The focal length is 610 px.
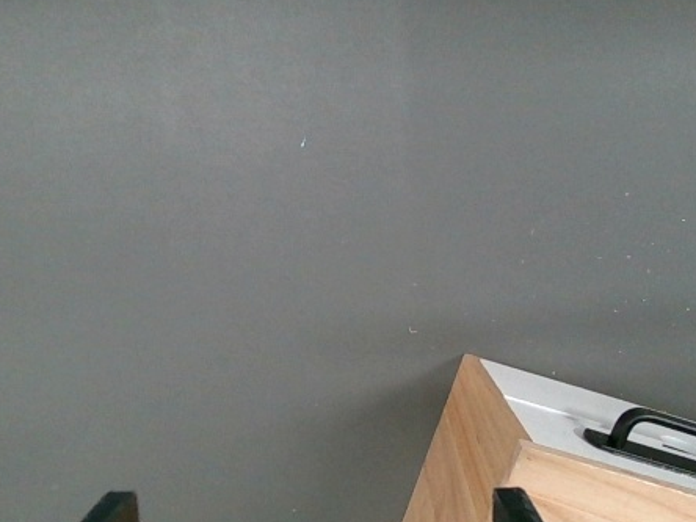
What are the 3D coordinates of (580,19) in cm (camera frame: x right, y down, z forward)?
(20.8, -21.5, 55.2)

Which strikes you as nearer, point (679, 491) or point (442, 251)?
point (679, 491)

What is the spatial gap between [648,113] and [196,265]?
0.443m

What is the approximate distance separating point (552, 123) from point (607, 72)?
65 millimetres

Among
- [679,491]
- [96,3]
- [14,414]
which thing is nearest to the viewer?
[679,491]

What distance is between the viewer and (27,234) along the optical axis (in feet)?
1.896

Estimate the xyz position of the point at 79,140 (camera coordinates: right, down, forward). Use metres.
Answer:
(-0.247, -0.110, 0.567)

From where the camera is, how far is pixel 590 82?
558 millimetres

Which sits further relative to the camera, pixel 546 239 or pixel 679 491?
pixel 546 239

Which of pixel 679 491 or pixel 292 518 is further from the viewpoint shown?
pixel 292 518

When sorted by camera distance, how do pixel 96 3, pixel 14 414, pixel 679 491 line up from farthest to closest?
pixel 14 414
pixel 96 3
pixel 679 491

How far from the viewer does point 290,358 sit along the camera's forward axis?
23.31 inches

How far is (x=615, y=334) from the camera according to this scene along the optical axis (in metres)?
0.587

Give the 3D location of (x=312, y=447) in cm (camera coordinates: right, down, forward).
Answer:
(-3.6, 18.9, 60.4)

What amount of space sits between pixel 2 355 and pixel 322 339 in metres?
0.315

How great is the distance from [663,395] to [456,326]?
22.2 cm

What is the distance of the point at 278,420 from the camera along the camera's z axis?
1.971 ft

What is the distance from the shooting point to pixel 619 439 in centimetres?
42.8

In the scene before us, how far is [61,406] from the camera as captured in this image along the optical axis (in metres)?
0.601

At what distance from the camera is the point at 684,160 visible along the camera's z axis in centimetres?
56.6

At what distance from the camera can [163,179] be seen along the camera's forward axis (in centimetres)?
57.1

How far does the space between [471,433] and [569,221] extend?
22.5 cm

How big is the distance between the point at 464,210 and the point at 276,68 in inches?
8.47
